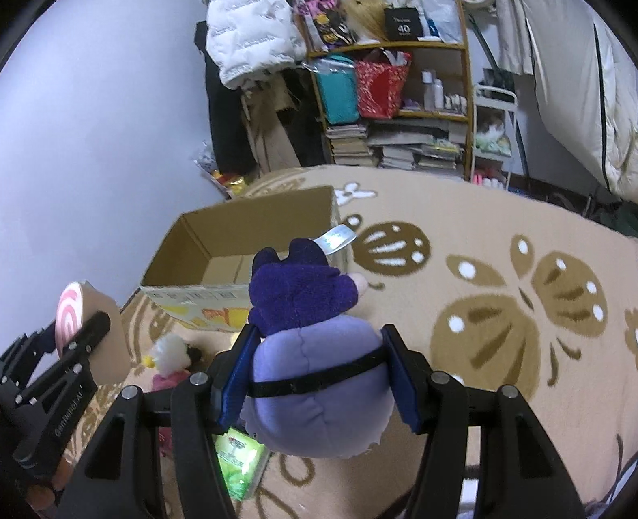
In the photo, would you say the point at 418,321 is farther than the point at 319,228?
No

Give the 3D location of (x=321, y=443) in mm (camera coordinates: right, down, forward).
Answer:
(1, 72, 80)

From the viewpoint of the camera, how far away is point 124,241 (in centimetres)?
91.5

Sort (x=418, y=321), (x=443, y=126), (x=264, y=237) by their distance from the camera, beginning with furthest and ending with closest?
(x=443, y=126) > (x=264, y=237) > (x=418, y=321)

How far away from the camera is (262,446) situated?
0.185 m

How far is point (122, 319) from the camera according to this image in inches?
15.27

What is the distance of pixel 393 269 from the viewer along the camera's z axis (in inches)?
13.01

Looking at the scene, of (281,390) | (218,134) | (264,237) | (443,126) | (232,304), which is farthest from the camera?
(218,134)

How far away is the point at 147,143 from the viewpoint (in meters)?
0.876

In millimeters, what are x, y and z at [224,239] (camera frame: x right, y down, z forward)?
(-153, -32, 382)

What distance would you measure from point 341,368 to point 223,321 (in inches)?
9.69

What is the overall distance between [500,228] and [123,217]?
4.363 ft

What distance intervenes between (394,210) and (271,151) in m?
0.934

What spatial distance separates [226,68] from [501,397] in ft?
3.310

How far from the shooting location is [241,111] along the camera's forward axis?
95.0 cm

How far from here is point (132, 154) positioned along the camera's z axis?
830mm

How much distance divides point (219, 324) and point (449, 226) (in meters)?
0.373

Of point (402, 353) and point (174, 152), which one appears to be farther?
point (174, 152)

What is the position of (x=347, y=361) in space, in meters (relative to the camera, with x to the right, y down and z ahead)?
(0.011, 0.038, 0.089)

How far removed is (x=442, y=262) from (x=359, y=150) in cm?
93.7

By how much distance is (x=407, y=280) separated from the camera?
12.31 inches

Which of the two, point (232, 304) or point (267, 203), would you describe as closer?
point (232, 304)

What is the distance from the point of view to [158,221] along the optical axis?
1054 mm
